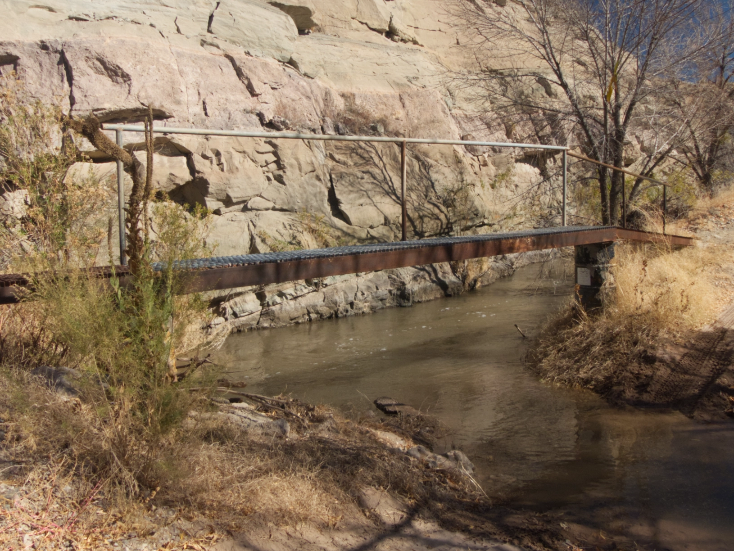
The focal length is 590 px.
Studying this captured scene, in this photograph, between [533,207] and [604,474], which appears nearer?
[604,474]

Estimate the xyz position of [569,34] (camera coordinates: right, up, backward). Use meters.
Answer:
(4.45, 5.29, -12.94)

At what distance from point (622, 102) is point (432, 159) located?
5434mm

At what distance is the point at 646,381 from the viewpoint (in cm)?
722

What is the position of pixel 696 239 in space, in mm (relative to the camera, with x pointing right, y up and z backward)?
(6226, 688, -11231)

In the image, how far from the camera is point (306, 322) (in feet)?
40.8

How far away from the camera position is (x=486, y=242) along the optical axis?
6.58m

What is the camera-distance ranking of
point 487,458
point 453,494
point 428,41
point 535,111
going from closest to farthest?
point 453,494, point 487,458, point 535,111, point 428,41

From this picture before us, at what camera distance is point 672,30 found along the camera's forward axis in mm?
11196

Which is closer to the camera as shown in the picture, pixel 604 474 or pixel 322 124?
pixel 604 474

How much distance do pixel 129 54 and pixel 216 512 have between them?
36.0ft

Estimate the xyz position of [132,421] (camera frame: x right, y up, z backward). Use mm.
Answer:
(-1295, -804, -3266)

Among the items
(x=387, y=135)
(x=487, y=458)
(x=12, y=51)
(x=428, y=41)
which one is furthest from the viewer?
(x=428, y=41)

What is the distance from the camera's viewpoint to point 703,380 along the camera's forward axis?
22.9 feet

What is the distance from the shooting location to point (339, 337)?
11.1m

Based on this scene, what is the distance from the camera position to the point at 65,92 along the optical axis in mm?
10899

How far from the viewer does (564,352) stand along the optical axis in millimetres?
8213

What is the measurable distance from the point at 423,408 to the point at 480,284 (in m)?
8.14

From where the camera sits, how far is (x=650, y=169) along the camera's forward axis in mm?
11641

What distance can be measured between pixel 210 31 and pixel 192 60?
146cm

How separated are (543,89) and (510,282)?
25.3ft

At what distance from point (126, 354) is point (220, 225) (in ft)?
30.8

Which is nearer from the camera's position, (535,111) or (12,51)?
(12,51)
